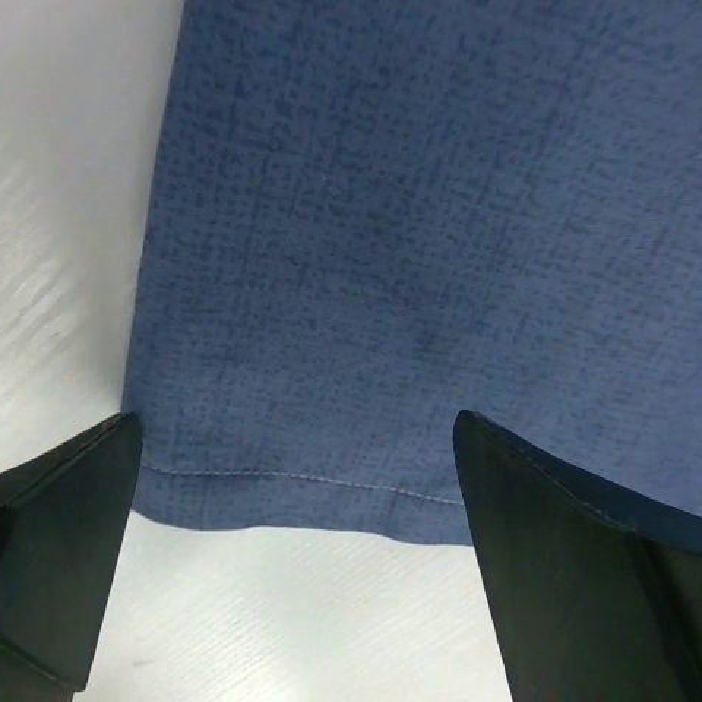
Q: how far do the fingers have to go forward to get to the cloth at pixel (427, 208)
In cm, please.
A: 3.2 cm from the fingertips.
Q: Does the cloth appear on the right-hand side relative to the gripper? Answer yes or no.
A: yes
